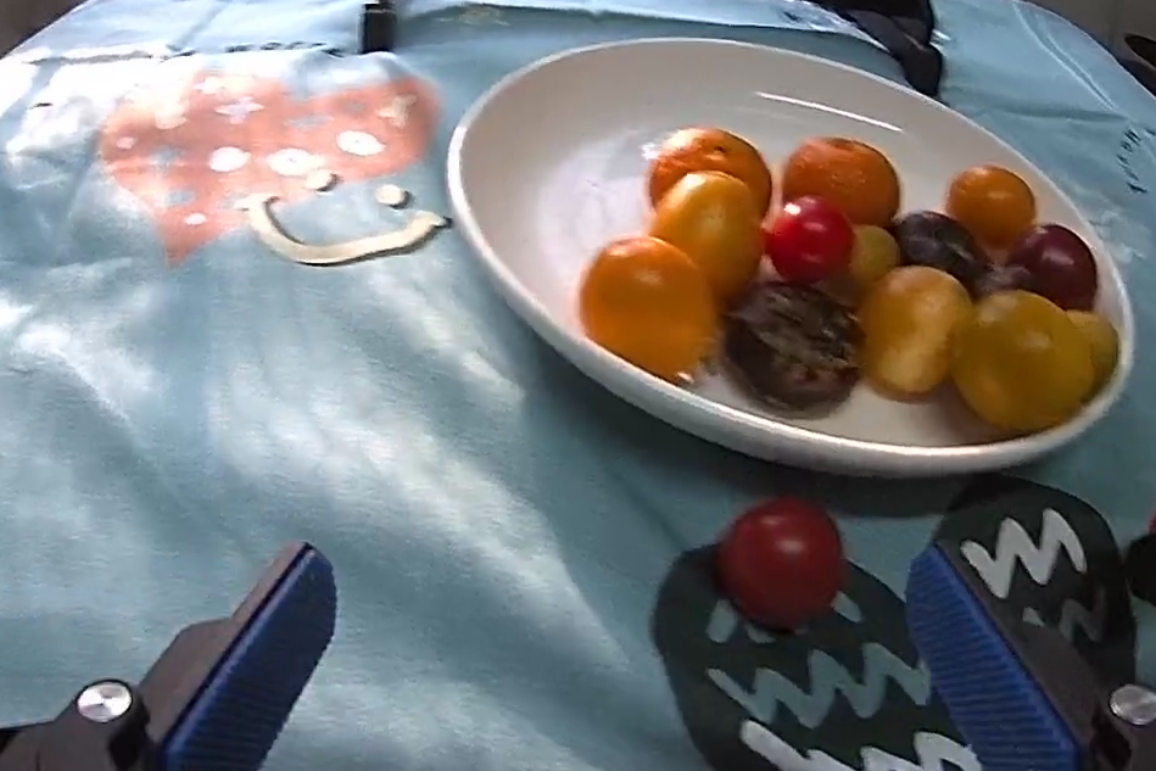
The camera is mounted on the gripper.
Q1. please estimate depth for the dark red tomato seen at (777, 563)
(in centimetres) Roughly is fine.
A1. about 16 cm

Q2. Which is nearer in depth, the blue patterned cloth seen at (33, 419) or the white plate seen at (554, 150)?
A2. the blue patterned cloth

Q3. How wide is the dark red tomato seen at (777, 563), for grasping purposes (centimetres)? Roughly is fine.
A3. about 3 cm

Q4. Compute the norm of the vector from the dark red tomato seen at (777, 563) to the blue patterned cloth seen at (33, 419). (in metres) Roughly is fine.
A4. about 0.21 m

